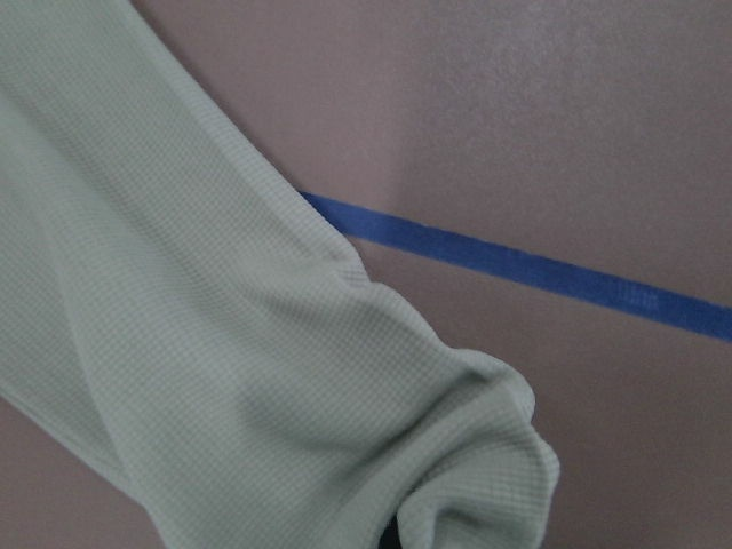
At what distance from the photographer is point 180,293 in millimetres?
174

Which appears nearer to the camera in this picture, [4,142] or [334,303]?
[334,303]

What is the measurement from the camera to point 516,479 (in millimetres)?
145

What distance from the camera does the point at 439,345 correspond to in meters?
0.160

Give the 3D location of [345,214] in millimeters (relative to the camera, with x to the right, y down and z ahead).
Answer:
(-7, -19, 174)

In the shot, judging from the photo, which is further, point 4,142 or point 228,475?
point 4,142

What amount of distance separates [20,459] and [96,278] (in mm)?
73

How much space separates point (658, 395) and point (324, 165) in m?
0.126

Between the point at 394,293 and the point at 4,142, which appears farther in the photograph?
the point at 4,142

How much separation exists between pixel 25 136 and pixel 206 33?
7.3 centimetres

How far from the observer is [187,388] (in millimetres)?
164

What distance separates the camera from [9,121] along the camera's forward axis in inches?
7.35

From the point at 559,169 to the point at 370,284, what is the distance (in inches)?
2.73

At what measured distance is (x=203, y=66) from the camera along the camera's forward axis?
7.16 inches

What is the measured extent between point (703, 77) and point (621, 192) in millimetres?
43

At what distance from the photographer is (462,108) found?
0.558ft

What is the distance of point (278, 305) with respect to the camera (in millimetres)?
169

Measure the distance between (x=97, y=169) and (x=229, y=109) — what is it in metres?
0.051

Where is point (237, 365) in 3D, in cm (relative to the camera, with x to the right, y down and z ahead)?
(-4.1, 2.9, 16.6)

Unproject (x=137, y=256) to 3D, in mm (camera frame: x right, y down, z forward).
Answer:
(-77, -5, 177)

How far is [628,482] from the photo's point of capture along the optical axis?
0.160m
